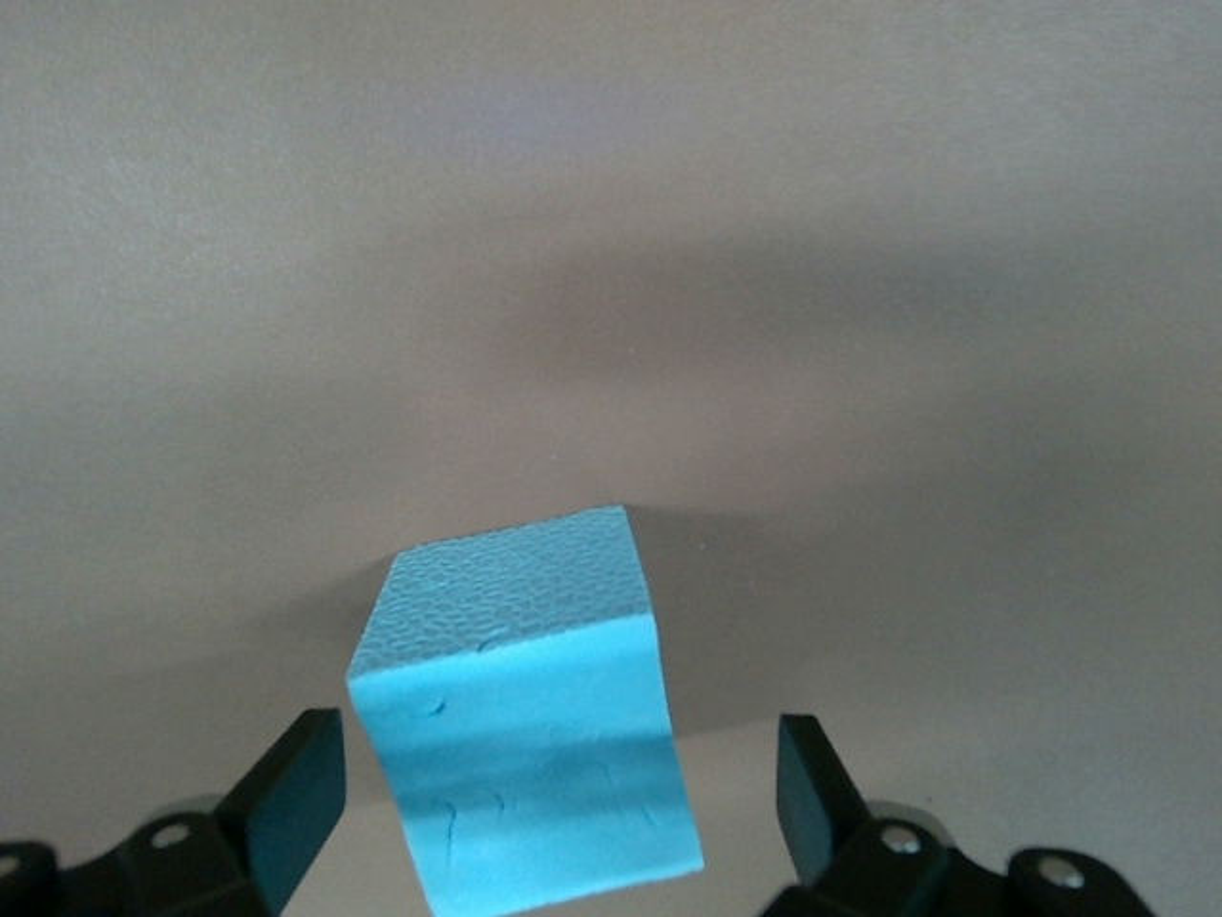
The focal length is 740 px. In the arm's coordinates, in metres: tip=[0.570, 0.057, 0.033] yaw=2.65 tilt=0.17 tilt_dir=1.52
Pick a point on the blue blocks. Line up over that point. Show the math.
Blue blocks: pixel (520, 736)
Spot straight below the gripper: (567, 730)
Offset right in the picture ~ -0.010 m
Offset up in the picture ~ 0.012 m
Picture right, in the arm's axes = (cos(yaw), sin(yaw)) = (cos(2.65), sin(2.65)) = (-0.882, 0.472)
Picture up, in the arm's axes = (-sin(yaw), cos(yaw)) = (-0.472, -0.882)
Move = offset right * picture right + offset up * picture up = -0.010 * (-0.882, 0.472) + 0.012 * (-0.472, -0.882) = (0.003, -0.015) m
Goal = tip + move = (0.570, 0.057) + (0.003, -0.015) = (0.573, 0.042) m
Length of the move = sqrt(0.003**2 + (-0.015)**2) = 0.015 m
Lined up before moving (within 0.02 m)? 0.015 < 0.02, so yes
